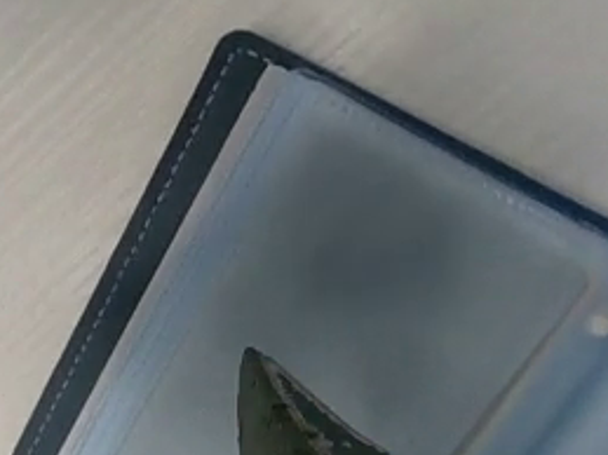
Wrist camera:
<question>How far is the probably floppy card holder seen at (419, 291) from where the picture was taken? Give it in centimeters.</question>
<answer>Approximately 16.6 centimeters.</answer>
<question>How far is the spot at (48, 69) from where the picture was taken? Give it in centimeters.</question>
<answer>Approximately 17.7 centimeters.</answer>
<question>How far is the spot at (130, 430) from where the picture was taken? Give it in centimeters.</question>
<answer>Approximately 17.7 centimeters.</answer>
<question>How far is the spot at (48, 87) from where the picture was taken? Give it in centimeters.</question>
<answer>Approximately 17.7 centimeters.</answer>
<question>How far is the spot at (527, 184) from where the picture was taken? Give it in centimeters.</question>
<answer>Approximately 16.5 centimeters.</answer>
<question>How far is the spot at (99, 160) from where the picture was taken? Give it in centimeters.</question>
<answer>Approximately 17.7 centimeters.</answer>
